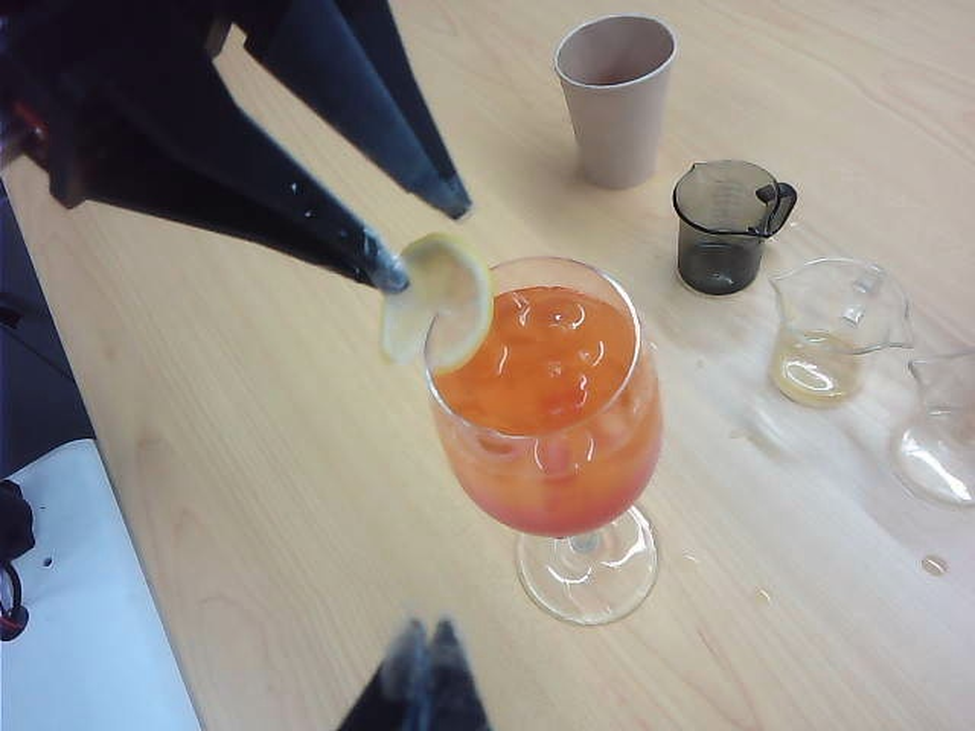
Right now, the lemon slice located at <451, 290> is 5.0 in from the gripper tips.
